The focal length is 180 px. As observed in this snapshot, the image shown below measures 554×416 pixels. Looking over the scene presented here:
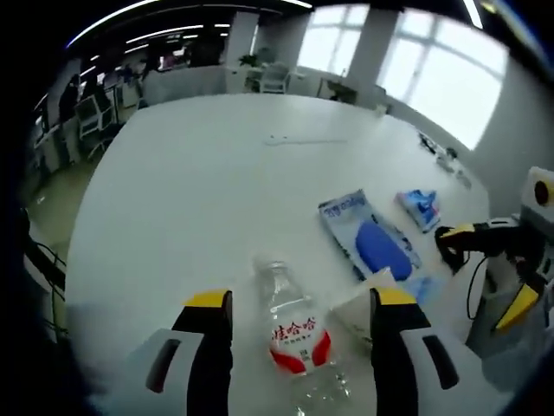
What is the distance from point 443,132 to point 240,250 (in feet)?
8.550

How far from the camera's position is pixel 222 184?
27.9 centimetres

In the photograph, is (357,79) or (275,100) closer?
(275,100)

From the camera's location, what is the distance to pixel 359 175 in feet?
1.280

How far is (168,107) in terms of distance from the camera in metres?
0.532

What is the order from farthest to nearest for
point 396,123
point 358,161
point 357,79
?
1. point 357,79
2. point 396,123
3. point 358,161

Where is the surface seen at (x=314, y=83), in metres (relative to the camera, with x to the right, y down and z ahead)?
(0.359, -2.413, 2.786)

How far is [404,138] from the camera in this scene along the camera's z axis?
85.2 centimetres

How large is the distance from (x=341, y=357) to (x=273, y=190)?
9.98 inches

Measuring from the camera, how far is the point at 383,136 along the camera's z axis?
2.341ft

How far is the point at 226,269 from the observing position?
18.7cm

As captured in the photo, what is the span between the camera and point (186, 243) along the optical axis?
0.195 m

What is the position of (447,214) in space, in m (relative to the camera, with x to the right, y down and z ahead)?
(0.437, 0.003, 0.392)

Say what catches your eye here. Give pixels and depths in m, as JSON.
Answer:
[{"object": "large white table", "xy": [199, 191], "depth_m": 0.257}]

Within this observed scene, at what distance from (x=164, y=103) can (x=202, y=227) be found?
31.40 inches

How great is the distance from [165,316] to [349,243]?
0.794 feet

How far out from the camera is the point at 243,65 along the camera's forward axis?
95.08 inches

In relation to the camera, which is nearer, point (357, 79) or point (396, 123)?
point (396, 123)
